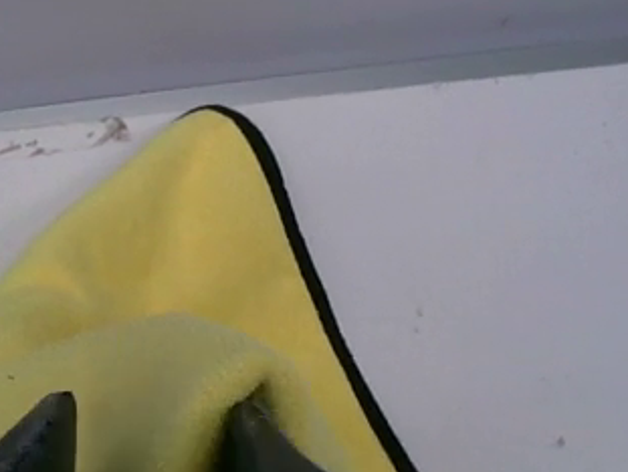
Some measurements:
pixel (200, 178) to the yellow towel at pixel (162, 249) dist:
1.5 in
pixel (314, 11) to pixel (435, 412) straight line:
7.4 in
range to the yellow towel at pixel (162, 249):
12.4 in
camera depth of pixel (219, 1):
13.2 in
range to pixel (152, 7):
12.7 in
